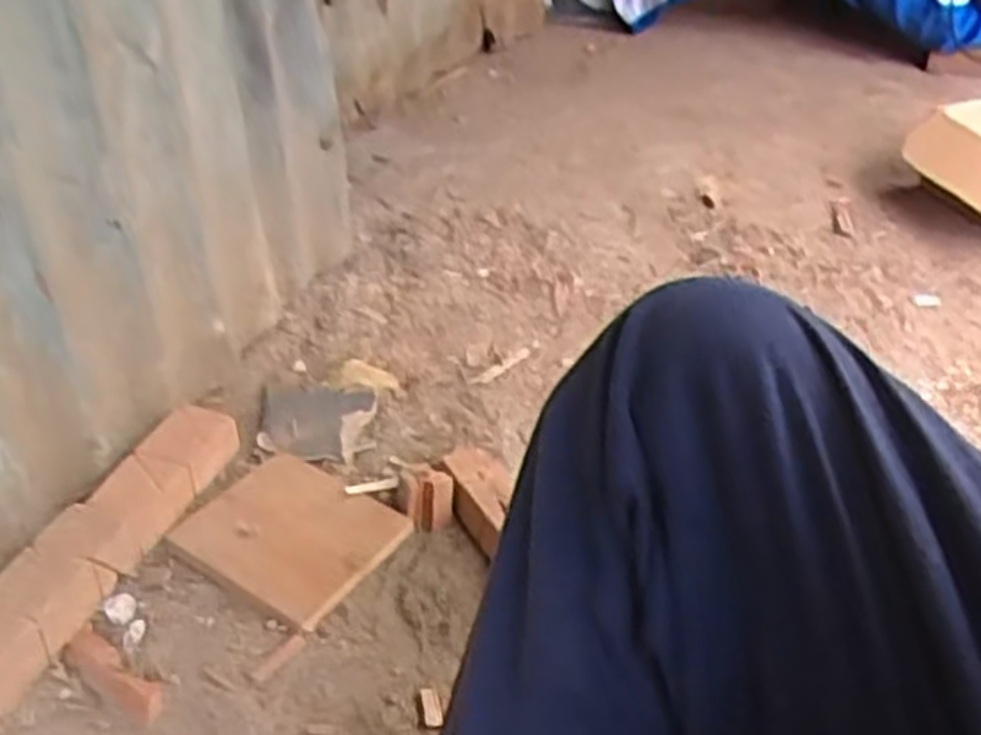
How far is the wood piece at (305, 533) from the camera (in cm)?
77.4
